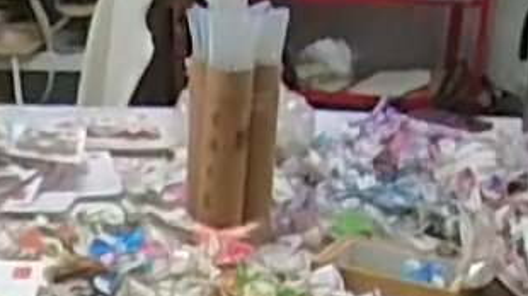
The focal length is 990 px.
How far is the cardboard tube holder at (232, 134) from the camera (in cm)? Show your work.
Endpoints: (238, 9), (218, 228)
True span ~ 27.3 cm
Apparent span = sqrt((238 - 218)**2 + (228 - 9)**2) = 220 px
Distance = focal length * true span / apparent span = 990 * 27.3 / 220 = 122.8 cm
